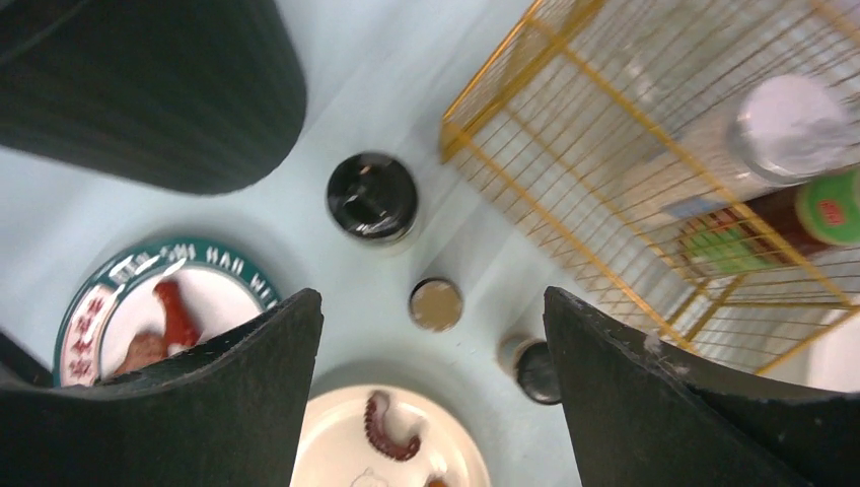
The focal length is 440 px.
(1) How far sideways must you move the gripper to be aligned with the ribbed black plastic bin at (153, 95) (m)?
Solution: 0.139 meters left, more or less.
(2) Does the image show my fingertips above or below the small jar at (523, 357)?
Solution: The fingertips appear above the small jar at (523, 357) in the image.
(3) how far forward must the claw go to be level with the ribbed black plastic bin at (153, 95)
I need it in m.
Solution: Approximately 0.112 meters.
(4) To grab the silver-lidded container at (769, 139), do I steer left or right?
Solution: The silver-lidded container at (769, 139)? right.
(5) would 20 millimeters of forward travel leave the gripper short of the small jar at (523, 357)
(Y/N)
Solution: Y
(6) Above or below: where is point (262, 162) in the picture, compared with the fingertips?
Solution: In the picture, point (262, 162) is above the fingertips.
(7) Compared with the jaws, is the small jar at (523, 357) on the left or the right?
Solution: Right, I think.
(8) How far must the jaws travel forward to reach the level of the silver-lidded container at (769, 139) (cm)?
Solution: About 10.1 centimeters along the axis.
